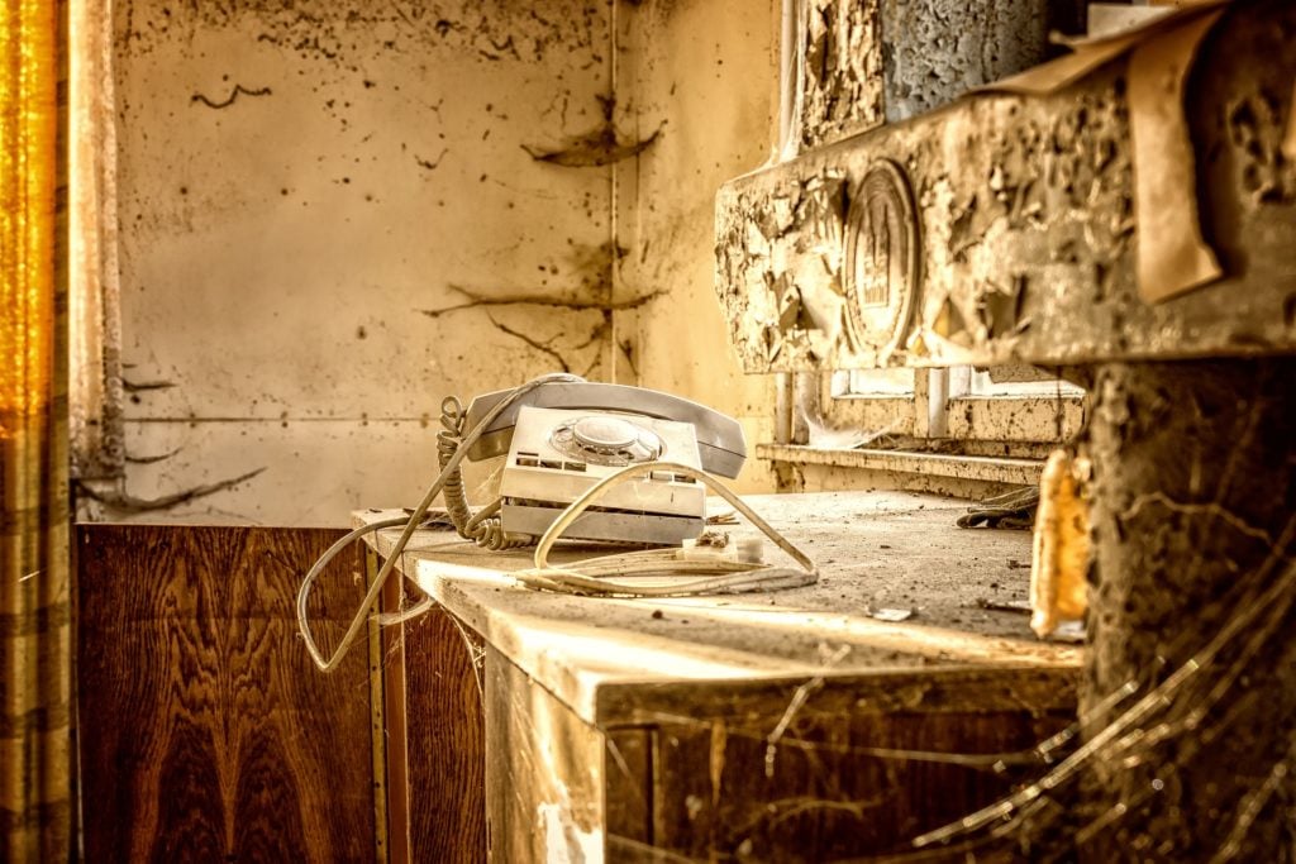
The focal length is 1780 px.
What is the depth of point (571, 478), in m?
1.70
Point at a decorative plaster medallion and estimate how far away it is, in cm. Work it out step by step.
Position in the image: (880, 261)
Opposite edges: (877, 357), (885, 160)
Span in pixels = sqrt((885 - 877)^2 + (357 - 160)^2) = 197 px
Actual span: about 13.9 cm
Depth = focal length * actual span / span in pixels = 1780 * 13.9 / 197 = 125.6 cm
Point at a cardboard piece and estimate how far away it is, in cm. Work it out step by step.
Position in the image: (1168, 167)
Opposite edges: (1166, 33), (1171, 297)
Span in pixels = sqrt((1171 - 1166)^2 + (297 - 33)^2) = 264 px
Actual span: about 15.3 cm
Depth = focal length * actual span / span in pixels = 1780 * 15.3 / 264 = 103.2 cm
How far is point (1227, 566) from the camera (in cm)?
109.6
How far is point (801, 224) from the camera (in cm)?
135.2
